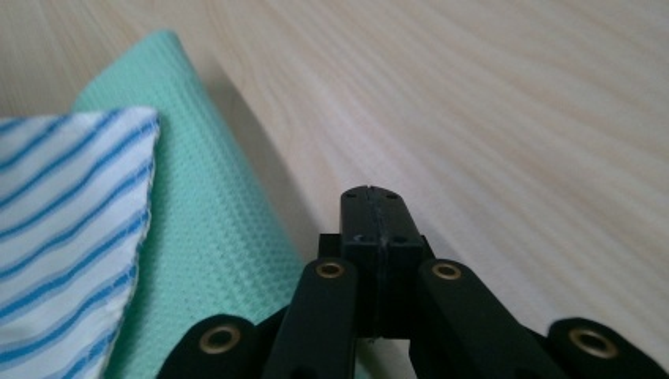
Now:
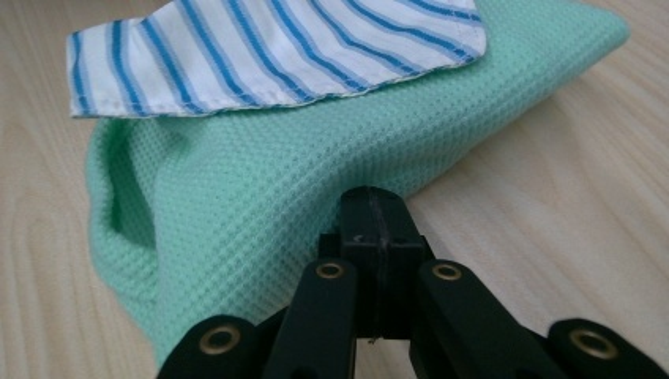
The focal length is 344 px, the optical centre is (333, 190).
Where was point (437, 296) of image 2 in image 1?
on the gripper
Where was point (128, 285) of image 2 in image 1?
out of view
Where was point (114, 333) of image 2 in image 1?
out of view
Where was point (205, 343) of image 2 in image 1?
on the gripper
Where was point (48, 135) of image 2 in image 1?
out of view
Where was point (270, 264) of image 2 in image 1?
moved
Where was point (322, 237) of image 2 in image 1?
on the gripper
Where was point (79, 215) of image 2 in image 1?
out of view
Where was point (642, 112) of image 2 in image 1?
[474, 215]
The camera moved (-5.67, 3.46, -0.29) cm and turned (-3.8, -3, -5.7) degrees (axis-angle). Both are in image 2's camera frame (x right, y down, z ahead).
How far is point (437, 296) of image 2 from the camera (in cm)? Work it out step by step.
In image 1: it moves with the camera, so can't triangulate
Depth by eye ≈ 6.2 cm
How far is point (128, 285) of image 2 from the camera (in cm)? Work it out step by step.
In image 1: out of view, so can't triangulate
Depth by eye ≈ 9.4 cm
